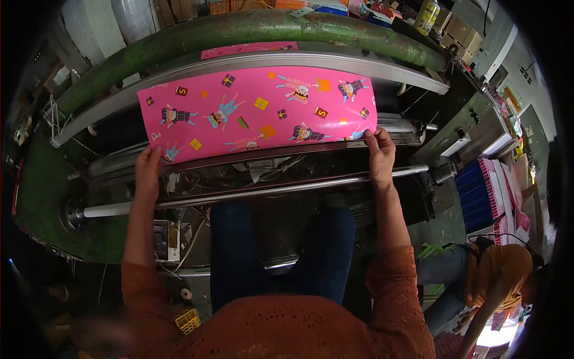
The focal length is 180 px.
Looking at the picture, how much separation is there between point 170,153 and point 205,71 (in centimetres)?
17.7

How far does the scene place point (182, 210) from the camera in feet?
3.042

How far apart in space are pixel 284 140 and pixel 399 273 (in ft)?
1.146

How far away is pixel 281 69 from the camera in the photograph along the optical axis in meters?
0.275

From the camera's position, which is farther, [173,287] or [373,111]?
[173,287]

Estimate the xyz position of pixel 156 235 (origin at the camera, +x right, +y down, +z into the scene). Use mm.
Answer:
(-650, 276, 764)

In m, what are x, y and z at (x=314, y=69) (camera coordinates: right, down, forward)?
(0.059, -0.204, 0.282)

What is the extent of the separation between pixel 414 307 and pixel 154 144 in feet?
1.839

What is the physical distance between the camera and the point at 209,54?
0.660m

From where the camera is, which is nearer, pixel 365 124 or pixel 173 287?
pixel 365 124

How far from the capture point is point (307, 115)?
1.020 feet

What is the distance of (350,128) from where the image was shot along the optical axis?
1.082 feet

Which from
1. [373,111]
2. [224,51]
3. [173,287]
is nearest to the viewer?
[373,111]

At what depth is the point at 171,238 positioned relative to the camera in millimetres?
849

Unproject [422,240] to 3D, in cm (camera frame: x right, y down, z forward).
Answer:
(118.8, 48.1, 114.7)

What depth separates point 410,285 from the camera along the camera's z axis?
23.4 centimetres

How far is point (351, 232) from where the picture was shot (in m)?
0.521

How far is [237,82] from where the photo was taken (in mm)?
277

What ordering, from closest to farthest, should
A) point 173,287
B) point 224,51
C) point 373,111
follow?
point 373,111
point 224,51
point 173,287

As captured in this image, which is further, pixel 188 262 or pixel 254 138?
pixel 188 262

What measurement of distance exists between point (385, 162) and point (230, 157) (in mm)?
334

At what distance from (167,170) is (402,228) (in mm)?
571

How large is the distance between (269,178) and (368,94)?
0.789m
